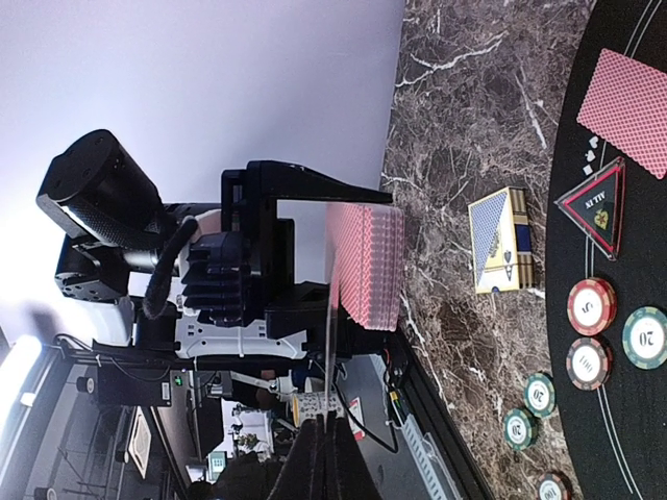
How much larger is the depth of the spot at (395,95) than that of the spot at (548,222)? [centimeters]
About 30.2cm
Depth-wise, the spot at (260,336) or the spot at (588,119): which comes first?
The spot at (588,119)
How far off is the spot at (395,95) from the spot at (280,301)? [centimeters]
About 46.3cm
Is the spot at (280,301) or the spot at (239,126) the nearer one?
The spot at (280,301)
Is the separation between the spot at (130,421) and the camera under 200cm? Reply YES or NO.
NO
